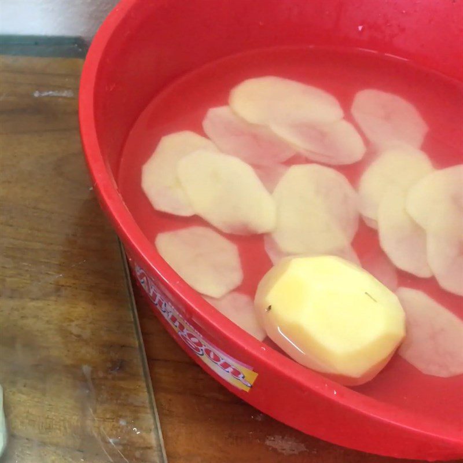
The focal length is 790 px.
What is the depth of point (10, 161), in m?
0.49
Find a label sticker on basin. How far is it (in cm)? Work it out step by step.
Position in the image: (197, 340)
Edge pixels: (135, 269), (248, 389)
Size in the image = √((248 - 135)² + (389 - 269)²) = 165 px
Actual size ≈ 8.0 cm
Depth = focal length × actual size / size in the image = 790 × 8.0 / 165 = 38.3 cm
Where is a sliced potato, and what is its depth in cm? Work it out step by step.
Position in the image: (283, 102)
Edge pixels: (230, 96), (341, 108)
Size in the image = √((341 - 230)² + (108 - 96)²) = 112 px
Actual size ≈ 8.0 cm
Depth = focal length × actual size / size in the image = 790 × 8.0 / 112 = 56.4 cm
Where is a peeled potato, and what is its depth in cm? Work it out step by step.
Position in the image: (331, 316)
Edge pixels: (260, 281), (394, 349)
Size in the image = √((394 - 260)² + (349 - 281)²) = 150 px
Actual size ≈ 7.8 cm
Depth = focal length × actual size / size in the image = 790 × 7.8 / 150 = 41.1 cm
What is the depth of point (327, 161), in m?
0.53
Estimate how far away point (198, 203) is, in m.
0.49
